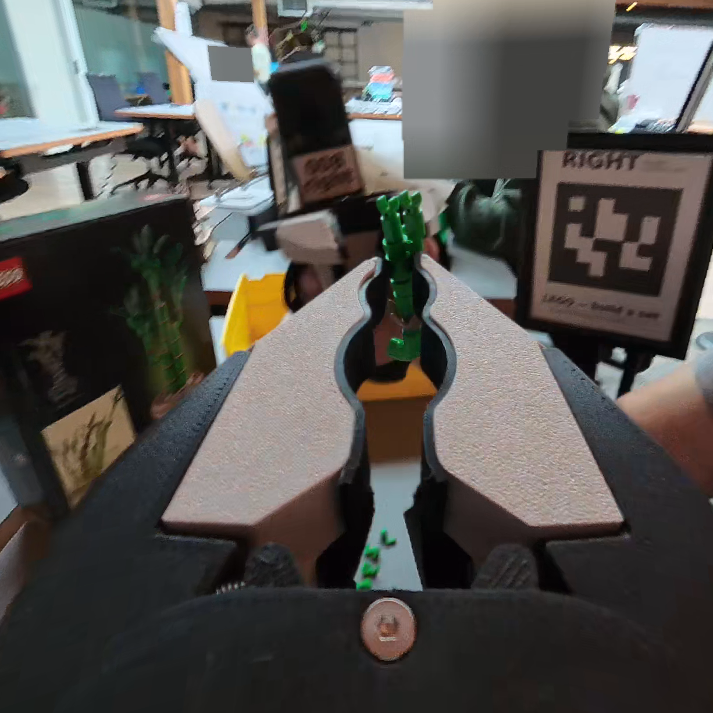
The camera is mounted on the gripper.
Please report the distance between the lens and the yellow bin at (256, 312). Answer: 719 millimetres
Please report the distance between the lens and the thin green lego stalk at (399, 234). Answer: 131 millimetres
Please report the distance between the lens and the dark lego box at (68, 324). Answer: 381 millimetres
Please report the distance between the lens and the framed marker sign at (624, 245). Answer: 587 millimetres
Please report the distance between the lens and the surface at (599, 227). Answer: 591 millimetres
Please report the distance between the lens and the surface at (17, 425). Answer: 373 millimetres
